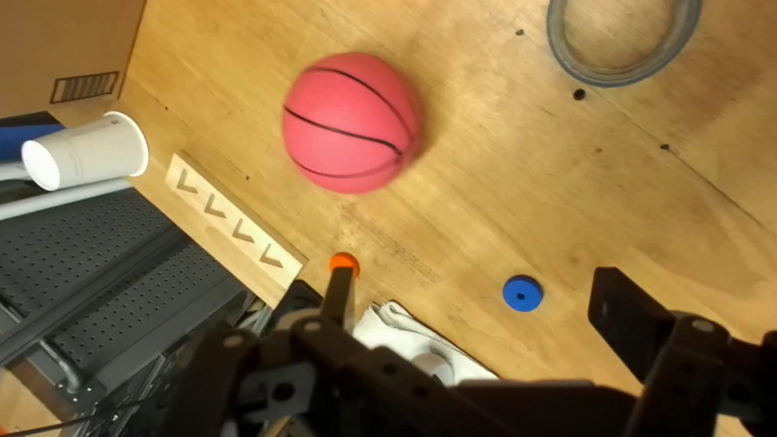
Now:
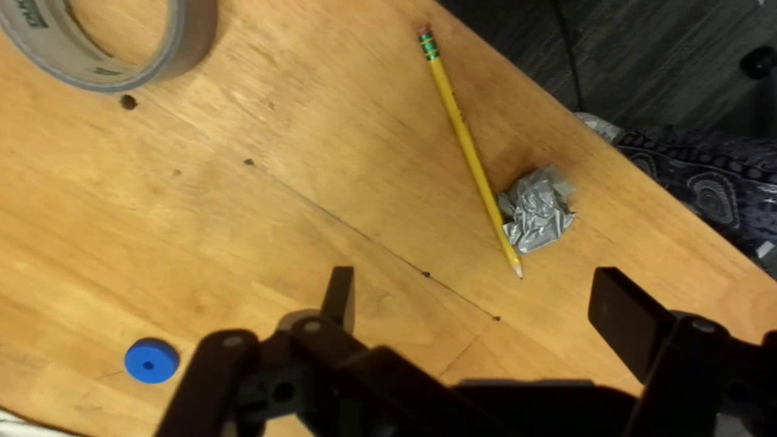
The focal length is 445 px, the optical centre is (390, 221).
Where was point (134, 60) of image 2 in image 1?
[598, 64]
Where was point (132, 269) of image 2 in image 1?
[532, 220]
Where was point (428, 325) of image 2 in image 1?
out of view
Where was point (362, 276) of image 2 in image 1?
[739, 257]
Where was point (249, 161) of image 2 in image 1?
[665, 146]
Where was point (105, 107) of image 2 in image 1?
[561, 97]
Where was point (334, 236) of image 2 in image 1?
[724, 218]
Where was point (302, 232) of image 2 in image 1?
[693, 210]
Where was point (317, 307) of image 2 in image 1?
[682, 278]
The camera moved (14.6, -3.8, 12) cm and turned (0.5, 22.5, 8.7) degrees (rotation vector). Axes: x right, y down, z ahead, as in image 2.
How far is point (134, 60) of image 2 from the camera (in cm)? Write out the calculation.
In image 1: (598, 64)
Lens distortion: small
Without the rotation = (598, 64) rotated by (-0.5, -22.5, -8.7) degrees = (387, 67)
Parallax in x = 387 - 134 = 253 px
Pixels from centre = 387 - 390 = -3 px
Depth = (focal length * move right - pixels from centre * move ahead) / parallax = (445 * 14.6 - (-3) * 12) / 253 = (6497 - (-36)) / 253 = 6533 / 253 = 25.8 cm
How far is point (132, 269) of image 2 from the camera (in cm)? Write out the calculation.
In image 1: (532, 220)
Lens distortion: small
Without the rotation = (532, 220) rotated by (-0.5, -22.5, -8.7) degrees = (352, 216)
Parallax in x = 352 - 132 = 220 px
Pixels from centre = 352 - 390 = -38 px
Depth = (focal length * move right - pixels from centre * move ahead) / parallax = (445 * 14.6 - (-38) * 12) / 220 = (6497 - (-456)) / 220 = 6953 / 220 = 31.6 cm
